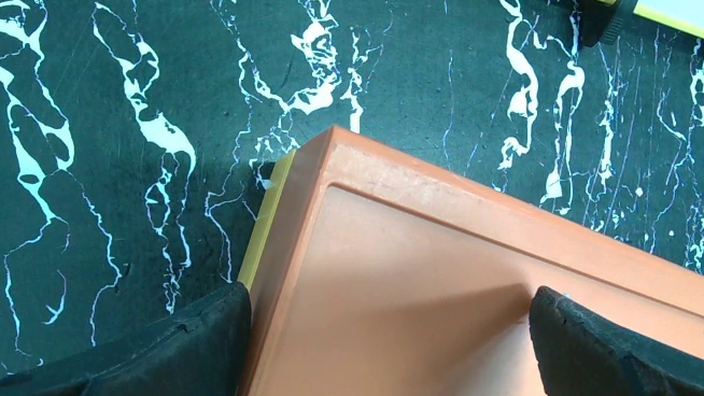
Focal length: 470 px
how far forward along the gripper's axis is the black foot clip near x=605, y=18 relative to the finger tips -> 22.0 cm
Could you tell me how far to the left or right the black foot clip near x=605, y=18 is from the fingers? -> right by 13.8 cm
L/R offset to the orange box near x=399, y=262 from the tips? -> right by 0.3 cm
